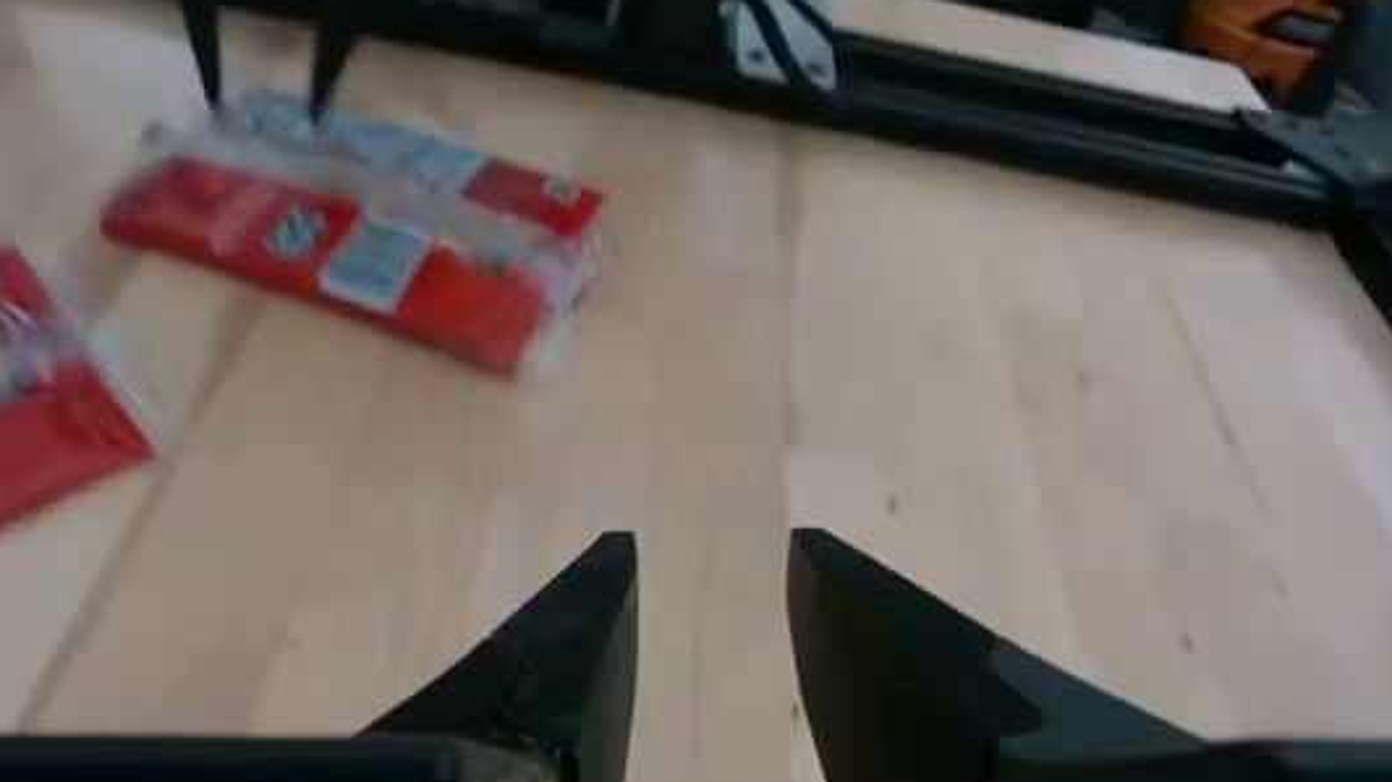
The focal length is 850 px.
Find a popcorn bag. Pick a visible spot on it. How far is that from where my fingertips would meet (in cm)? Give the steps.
Where the fingertips would meet: pixel (710, 560), depth ~ 10.9 cm
Popcorn bag: pixel (351, 213), depth ~ 30.6 cm
Ahead = object depth - fingertip depth = 30.6 - 10.9 = 19.7 cm
Right of the fingertips ~ -11.1 cm
Down from the fingertips ~ -9.2 cm
Straight-line distance = sqrt(ahead**2 + right**2 + down**2) = sqrt(19.7**2 + (-11.1)**2 + (-9.2)**2) = 24.4 cm
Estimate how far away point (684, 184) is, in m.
0.37
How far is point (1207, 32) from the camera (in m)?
2.34
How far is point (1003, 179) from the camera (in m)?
0.42
